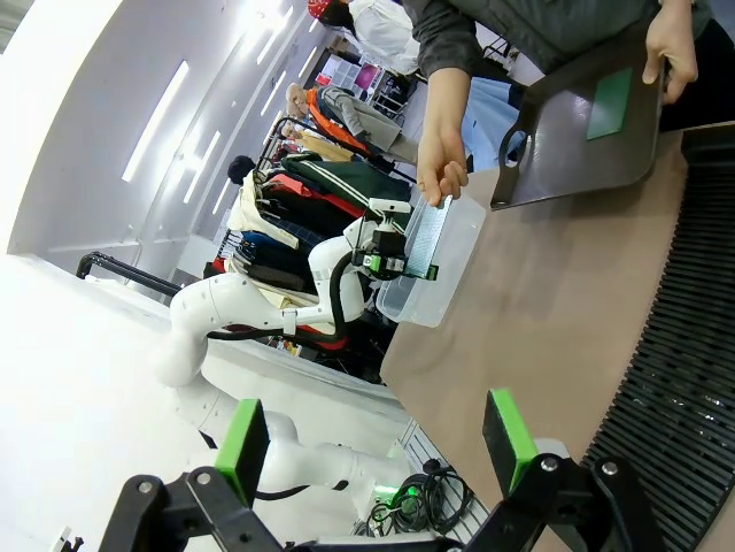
Which of the point at (x=710, y=228) and the point at (x=32, y=411) is at the greater distance from the camera?
Options: the point at (x=710, y=228) | the point at (x=32, y=411)
Answer: the point at (x=32, y=411)
What's the camera depth reading for the point at (x=633, y=148)?
Options: 0.5 metres | 0.8 metres
Answer: 0.5 metres
How far back from the lens is the point at (x=403, y=68)?
Options: 4.4 metres | 2.1 metres
Answer: 2.1 metres
